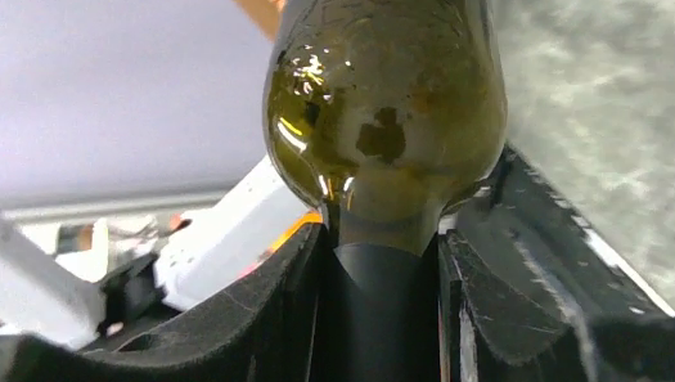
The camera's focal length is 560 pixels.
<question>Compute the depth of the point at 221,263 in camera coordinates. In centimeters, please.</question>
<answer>53.3 cm.</answer>
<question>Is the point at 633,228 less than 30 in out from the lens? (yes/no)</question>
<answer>Yes.</answer>
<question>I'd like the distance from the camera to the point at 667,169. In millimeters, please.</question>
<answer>319 mm.</answer>
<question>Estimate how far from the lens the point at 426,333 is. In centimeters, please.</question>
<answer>11.6 cm.</answer>
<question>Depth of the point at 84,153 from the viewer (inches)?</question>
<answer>31.5 in.</answer>
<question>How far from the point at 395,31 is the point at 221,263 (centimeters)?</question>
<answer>42.3 cm.</answer>
